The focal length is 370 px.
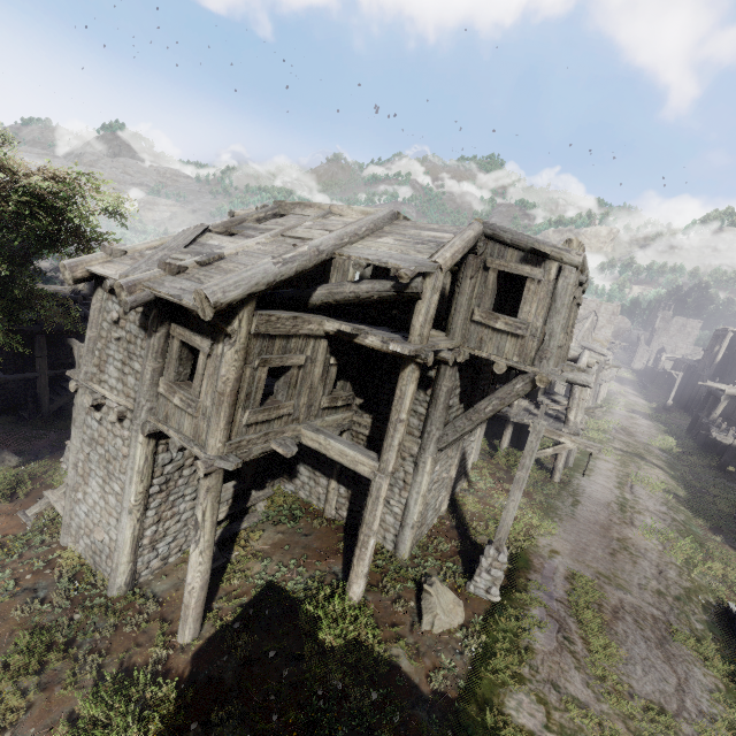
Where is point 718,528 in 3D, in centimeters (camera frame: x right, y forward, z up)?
(1452, 1526, -665)

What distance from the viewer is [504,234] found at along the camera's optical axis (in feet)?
28.4

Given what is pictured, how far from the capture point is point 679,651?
8.70 m

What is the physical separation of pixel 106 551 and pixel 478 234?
11.8m

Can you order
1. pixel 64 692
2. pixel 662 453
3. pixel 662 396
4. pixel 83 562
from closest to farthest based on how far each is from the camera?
pixel 64 692 < pixel 83 562 < pixel 662 453 < pixel 662 396

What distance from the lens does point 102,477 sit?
29.6 feet

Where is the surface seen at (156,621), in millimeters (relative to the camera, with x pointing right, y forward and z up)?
(-4691, 8180, -5636)

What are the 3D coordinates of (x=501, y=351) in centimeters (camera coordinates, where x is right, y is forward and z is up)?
(326, 895, 41)

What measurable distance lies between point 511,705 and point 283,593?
17.1ft

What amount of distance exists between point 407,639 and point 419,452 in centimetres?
419

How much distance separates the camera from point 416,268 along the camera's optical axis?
7211 mm

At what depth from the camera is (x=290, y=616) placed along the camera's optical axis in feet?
27.6

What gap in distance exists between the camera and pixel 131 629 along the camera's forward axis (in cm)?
793

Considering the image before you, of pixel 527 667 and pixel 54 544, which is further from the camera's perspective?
pixel 54 544

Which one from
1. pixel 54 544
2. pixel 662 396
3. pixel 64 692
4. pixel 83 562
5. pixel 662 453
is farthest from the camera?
pixel 662 396

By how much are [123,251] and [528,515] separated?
14961 mm

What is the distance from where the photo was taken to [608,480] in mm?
17297

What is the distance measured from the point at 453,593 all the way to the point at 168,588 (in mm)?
7040

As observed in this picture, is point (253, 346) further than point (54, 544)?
No

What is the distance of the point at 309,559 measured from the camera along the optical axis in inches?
397

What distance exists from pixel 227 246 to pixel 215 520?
6.27 metres

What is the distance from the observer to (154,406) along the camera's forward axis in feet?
26.5
